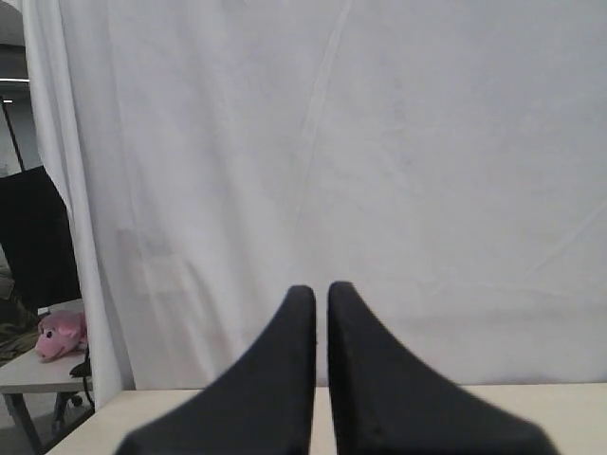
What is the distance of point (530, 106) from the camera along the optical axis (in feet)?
2.29

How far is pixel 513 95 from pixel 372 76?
212 mm

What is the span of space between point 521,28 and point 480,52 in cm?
6.1

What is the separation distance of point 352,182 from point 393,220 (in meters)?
0.09

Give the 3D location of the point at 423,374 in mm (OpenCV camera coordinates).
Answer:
(19, 26, 74)

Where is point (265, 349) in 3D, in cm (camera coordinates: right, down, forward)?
(-0.7, 2.5, 8.4)

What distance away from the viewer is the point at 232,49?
0.80m

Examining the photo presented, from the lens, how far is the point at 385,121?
2.486 feet

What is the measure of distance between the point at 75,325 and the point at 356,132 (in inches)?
39.68

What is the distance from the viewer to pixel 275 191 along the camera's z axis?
2.750 ft

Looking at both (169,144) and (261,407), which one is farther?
(169,144)

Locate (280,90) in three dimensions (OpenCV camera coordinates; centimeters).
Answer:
(-3.7, -20.1, 79.0)

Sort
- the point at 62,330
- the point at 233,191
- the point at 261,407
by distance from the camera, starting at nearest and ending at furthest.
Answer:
the point at 261,407 < the point at 233,191 < the point at 62,330

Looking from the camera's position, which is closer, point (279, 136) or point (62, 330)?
point (279, 136)

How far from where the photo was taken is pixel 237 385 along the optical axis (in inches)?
2.80

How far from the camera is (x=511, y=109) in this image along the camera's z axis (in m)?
0.70

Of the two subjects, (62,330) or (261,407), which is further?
(62,330)

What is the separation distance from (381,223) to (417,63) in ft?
0.86

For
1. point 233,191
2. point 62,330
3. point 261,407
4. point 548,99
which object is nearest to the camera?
point 261,407

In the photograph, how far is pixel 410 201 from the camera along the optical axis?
0.78 meters

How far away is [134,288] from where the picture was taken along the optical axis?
948mm

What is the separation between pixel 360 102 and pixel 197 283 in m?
0.45

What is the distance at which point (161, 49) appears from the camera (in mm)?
822
